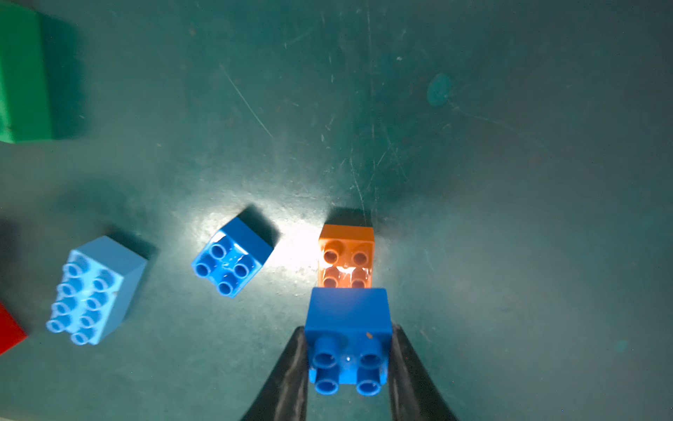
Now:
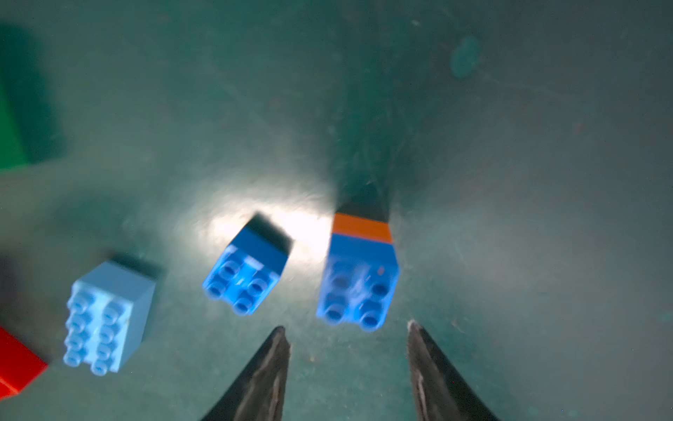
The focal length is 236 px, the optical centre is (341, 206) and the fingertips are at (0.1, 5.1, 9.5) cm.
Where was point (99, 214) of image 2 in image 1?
[106, 191]
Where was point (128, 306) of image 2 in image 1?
[117, 279]
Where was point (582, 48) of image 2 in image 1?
[533, 94]
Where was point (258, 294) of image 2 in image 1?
[242, 276]
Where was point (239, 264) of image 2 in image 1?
[227, 246]
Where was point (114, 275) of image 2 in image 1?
[110, 248]
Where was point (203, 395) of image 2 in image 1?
[175, 385]
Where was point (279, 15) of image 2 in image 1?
[289, 40]
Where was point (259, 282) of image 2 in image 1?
[244, 266]
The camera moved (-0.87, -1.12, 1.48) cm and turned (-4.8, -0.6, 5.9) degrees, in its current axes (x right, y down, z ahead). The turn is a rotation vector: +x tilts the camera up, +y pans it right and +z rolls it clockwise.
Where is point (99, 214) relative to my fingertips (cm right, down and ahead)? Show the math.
Same point in image 1: (106, 191)
Lens distortion: small, but non-square pixels can throw off triangulation
Depth: about 14.3 cm
Right of the camera = (x - centre x) * depth / focal length = (99 - 341) * 14.3 / 236 = -14.7 cm
Down from the camera = (y - centre y) * depth / focal length = (214 - 206) * 14.3 / 236 = 0.5 cm
From the fingertips = (right, down, depth) - fingertips = (-14.7, 0.5, 14.3) - (0.1, 5.1, 9.5) = (-14.8, -4.6, 4.8) cm
Between the fingers? no
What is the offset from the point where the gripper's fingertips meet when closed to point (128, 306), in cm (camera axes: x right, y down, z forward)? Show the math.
Same point in image 1: (117, 279)
Lens distortion: small
With the camera's turn undone = (117, 279) rotated by (4.8, 0.6, -5.9) degrees = (135, 279)
Parallax in y = 279 - 306 = -27 px
Pixels from centre = 279 - 206 = 73 px
Depth = (focal length * move down - pixels from centre * move ahead) / parallax = (236 * (-1.12) - 73 * 1.48) / (-27) = (-264.32 - 108.04) / (-27) = -372.36 / (-27) = 13.8 cm
Right of the camera: about -12.5 cm
Down from the camera: about 5.5 cm
From the fingertips = (right, down, depth) - fingertips = (-12.5, 5.5, 13.8) - (0.1, 5.1, 9.5) = (-12.6, 0.4, 4.3) cm
Between the fingers? no
